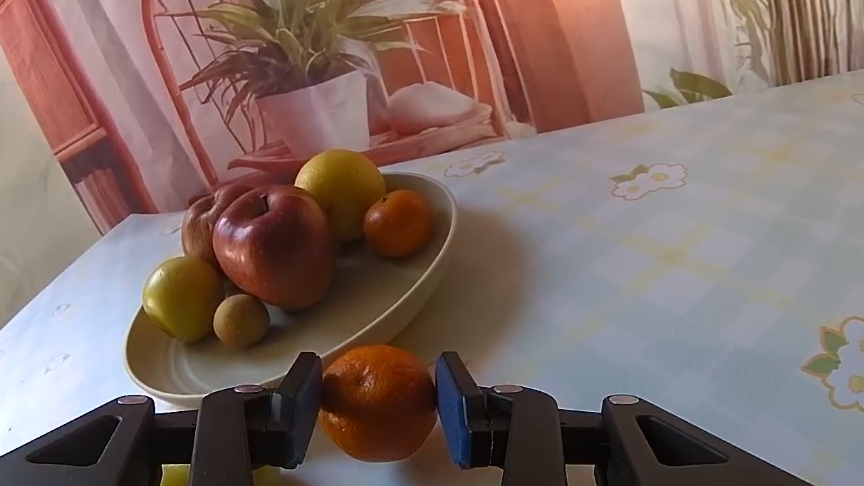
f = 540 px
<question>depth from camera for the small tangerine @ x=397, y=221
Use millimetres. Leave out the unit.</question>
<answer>270</answer>
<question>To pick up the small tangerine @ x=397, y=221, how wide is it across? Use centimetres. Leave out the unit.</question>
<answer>3.8</answer>
